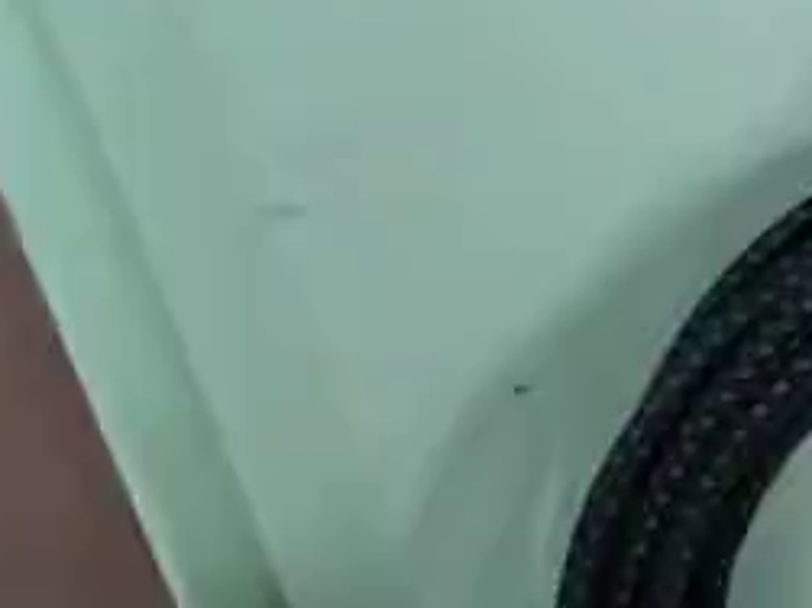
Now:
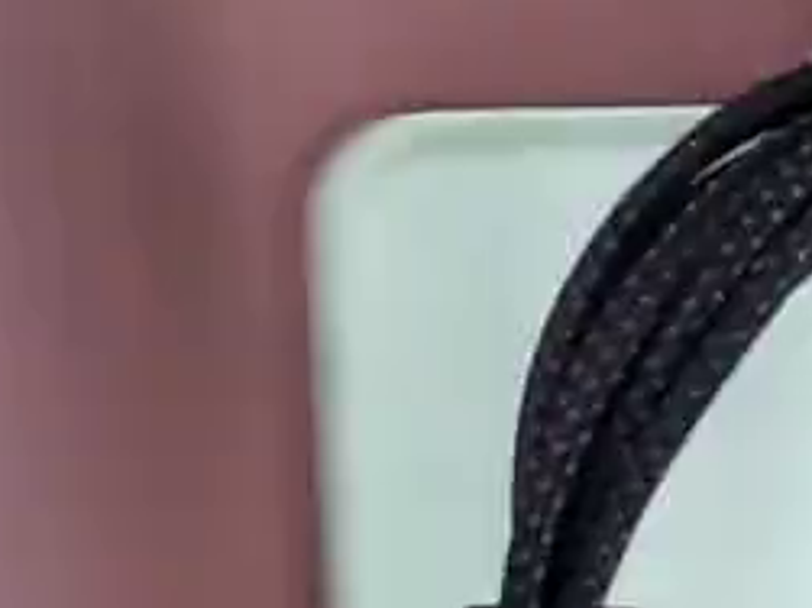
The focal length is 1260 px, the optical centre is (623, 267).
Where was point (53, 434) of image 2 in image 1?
out of view
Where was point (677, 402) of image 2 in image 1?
moved
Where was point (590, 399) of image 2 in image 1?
moved
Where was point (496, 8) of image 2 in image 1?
out of view
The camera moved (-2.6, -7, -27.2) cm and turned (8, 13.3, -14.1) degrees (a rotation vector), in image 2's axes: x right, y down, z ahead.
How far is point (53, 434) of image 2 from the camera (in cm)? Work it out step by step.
In image 1: out of view, so can't triangulate
Estimated depth ≈ 39.3 cm
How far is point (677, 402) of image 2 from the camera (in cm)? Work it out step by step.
In image 1: it moved, so can't triangulate
Estimated depth ≈ 13.8 cm
